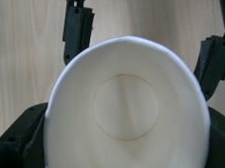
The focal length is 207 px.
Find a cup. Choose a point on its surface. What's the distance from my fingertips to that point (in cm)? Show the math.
Where the fingertips would meet: pixel (118, 114), depth ≈ 11.4 cm
Cup: pixel (127, 129), depth ≈ 11.9 cm
Ahead = object depth − fingertip depth = 11.9 − 11.4 = 0.5 cm
Right of the fingertips ≈ 0.6 cm
Down from the fingertips ≈ 0.9 cm
Total distance = √(ahead² + right² + down²) = √(0.5² + 0.6² + 0.9²) = 1.2 cm
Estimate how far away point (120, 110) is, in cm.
11.6
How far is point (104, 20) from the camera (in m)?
0.219
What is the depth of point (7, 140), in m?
0.066
